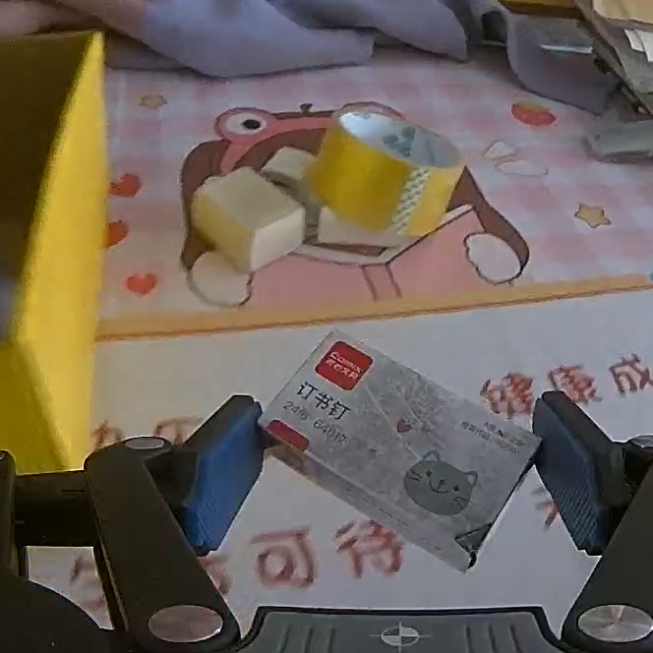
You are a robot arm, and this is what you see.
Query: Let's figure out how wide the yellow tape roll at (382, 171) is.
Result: approximately 7.9 cm
